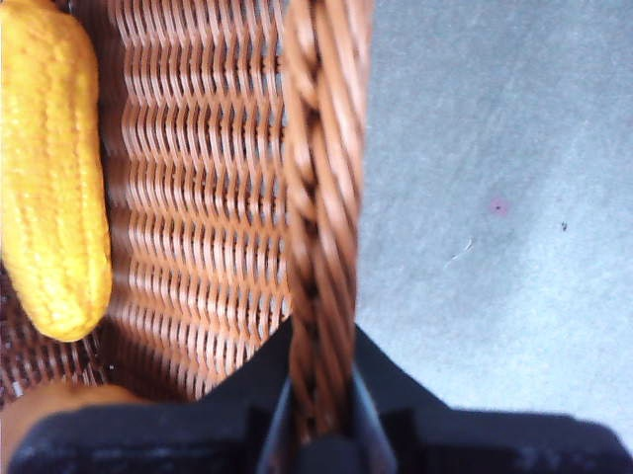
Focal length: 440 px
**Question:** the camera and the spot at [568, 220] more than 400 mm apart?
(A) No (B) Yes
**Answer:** (A)

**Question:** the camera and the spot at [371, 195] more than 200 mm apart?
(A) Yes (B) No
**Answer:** (A)

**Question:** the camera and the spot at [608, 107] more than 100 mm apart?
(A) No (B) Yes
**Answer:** (B)

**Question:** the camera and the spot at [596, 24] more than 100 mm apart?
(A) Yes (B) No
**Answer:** (A)

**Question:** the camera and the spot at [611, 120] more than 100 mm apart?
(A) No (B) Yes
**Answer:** (B)

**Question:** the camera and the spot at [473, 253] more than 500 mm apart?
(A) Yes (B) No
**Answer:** (B)

